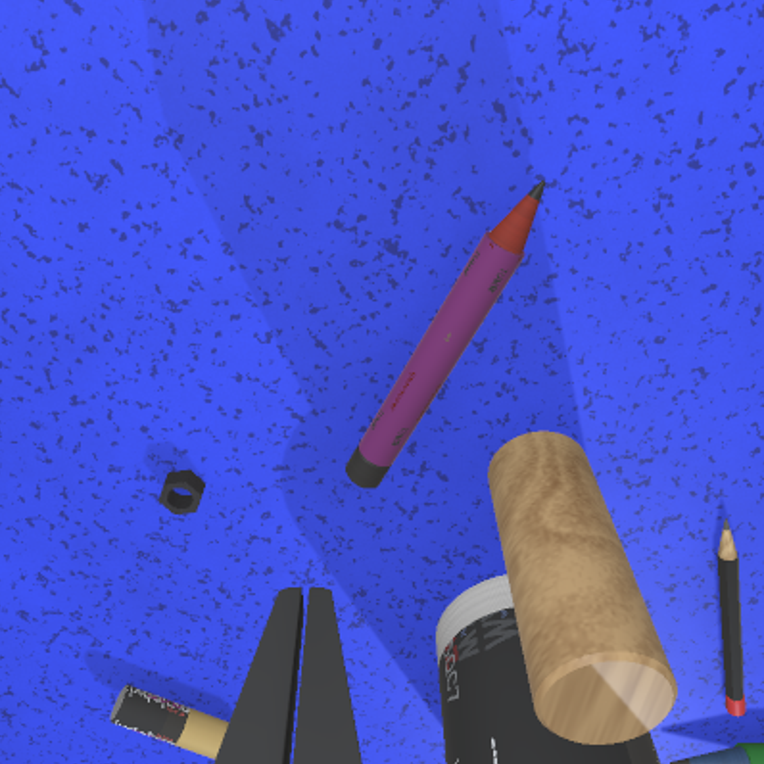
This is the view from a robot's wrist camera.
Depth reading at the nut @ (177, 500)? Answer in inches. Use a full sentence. Seen from the camera, the nut @ (177, 500) lies at a depth of 9.9 inches.
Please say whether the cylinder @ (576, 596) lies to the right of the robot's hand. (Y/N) Y.
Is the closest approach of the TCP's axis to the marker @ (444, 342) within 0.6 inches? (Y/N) N.
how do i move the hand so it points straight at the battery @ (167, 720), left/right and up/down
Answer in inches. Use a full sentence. For a straight-on approach to the battery @ (167, 720), shift the end effector 2.7 inches left and 7.2 inches down.
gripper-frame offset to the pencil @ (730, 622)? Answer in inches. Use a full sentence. The three-part move needed to put the fingertips on the pencil @ (730, 622) is 5.5 inches right, 5.2 inches down and 4.3 inches forward.
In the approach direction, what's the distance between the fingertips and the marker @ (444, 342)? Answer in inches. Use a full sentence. Projected onto the approach axis, the distance from the fingertips to the marker @ (444, 342) comes to 4.1 inches.
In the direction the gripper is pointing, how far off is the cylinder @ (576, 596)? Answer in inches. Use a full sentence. Projected onto the approach axis, the distance from the fingertips to the cylinder @ (576, 596) comes to 1.9 inches.
